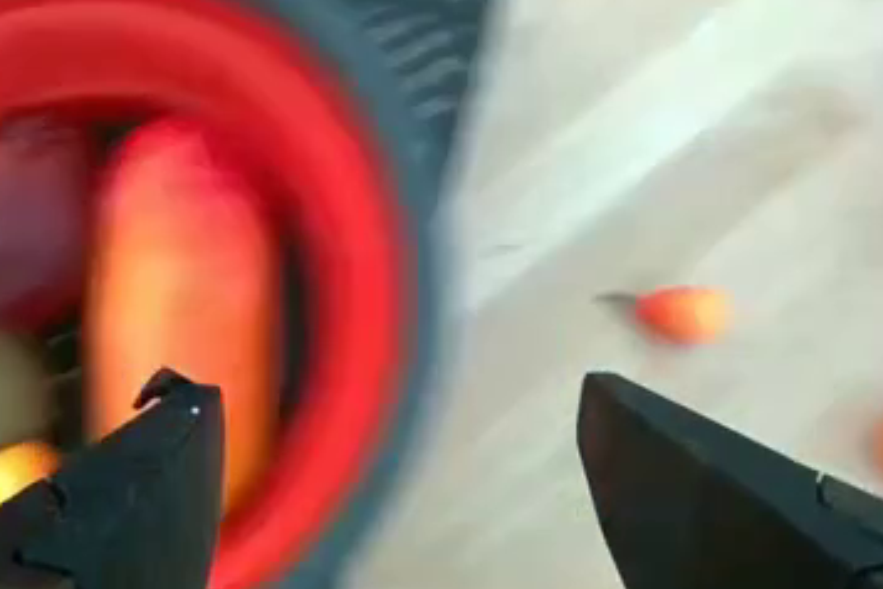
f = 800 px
If a conveyor moved the dark red ball sideways until it reached the gripper, would it carry the dark red ball right or left in the camera image? Format: JSON
Answer:
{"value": "right"}
If the photo were rotated a quarter turn clockwise, would the dark red ball end up nearer the top or bottom? Format: JSON
Answer:
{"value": "top"}
